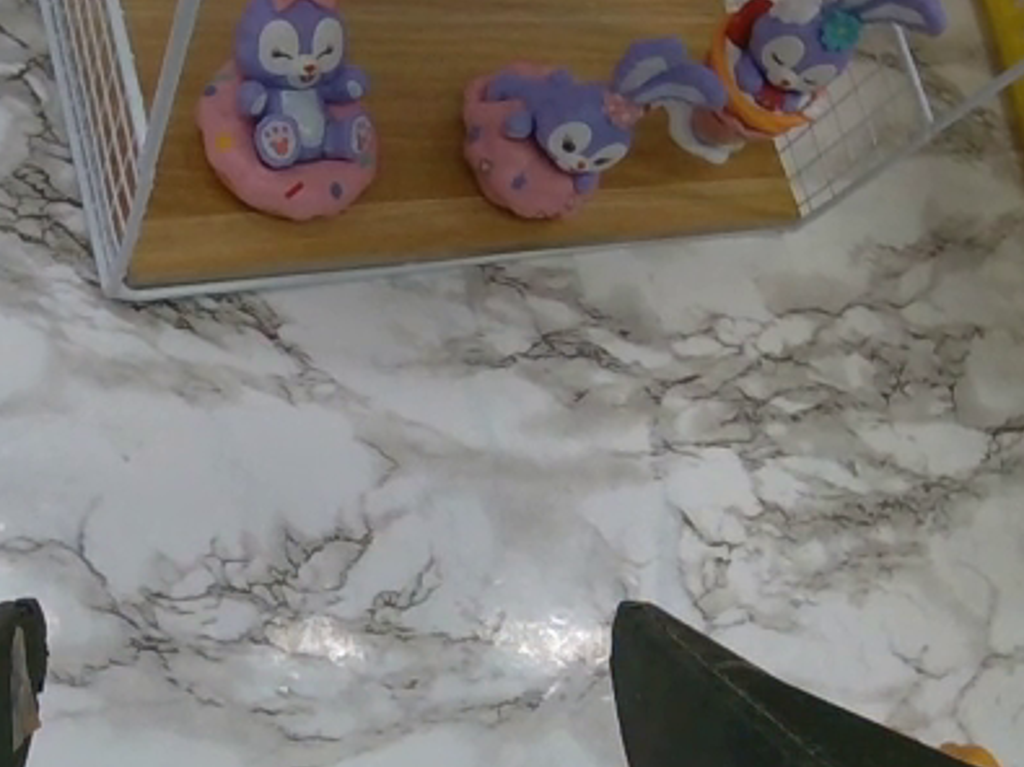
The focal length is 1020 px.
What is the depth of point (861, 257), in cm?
46.0
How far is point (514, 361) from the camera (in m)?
0.38
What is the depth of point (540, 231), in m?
0.39
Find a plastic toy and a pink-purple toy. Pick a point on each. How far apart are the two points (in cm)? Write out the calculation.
Plastic toy: at (548, 133), depth ~ 34.1 cm
Pink-purple toy: at (779, 50), depth ~ 36.4 cm
Offset in the image plane ~ 9.6 cm
Depth offset = 36.4 - 34.1 = 2.3 cm
Distance = sqrt(offset in the image plane**2 + depth offset**2) = sqrt(9.6**2 + 2.3**2) = 9.9 cm
